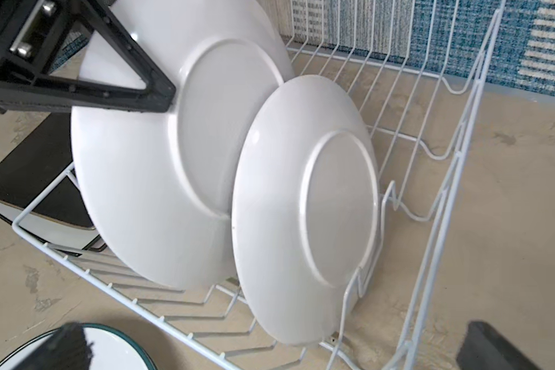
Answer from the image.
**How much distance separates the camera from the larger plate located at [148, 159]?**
Depth: 20.7 centimeters.

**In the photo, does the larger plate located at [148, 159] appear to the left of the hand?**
yes

